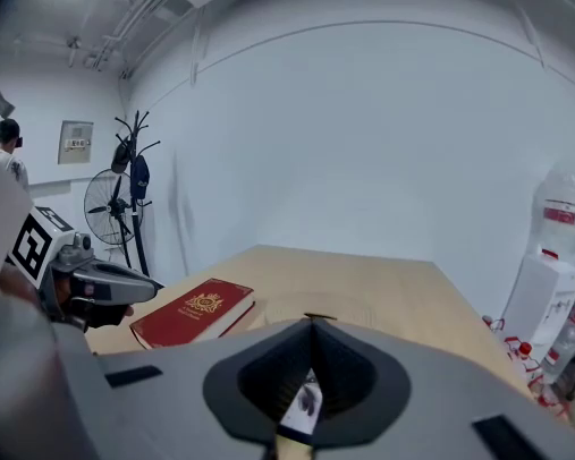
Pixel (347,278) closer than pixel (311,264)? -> yes
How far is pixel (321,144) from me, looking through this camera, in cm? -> 81.9
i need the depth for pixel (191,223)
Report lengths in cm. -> 136.6
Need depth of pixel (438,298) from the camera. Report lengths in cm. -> 39.3
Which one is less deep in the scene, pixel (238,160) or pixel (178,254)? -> pixel (238,160)
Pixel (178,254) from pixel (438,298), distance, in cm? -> 191.6
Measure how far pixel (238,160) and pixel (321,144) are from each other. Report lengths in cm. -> 53.6
